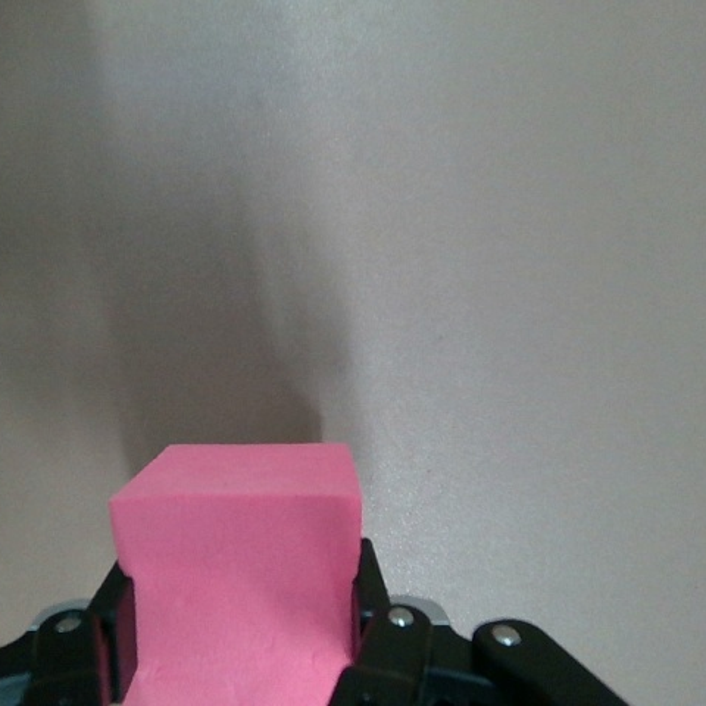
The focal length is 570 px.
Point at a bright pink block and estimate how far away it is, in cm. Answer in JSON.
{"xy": [236, 537], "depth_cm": 12.8}
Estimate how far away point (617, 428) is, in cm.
21.5
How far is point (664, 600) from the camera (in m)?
0.22
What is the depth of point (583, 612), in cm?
21.7
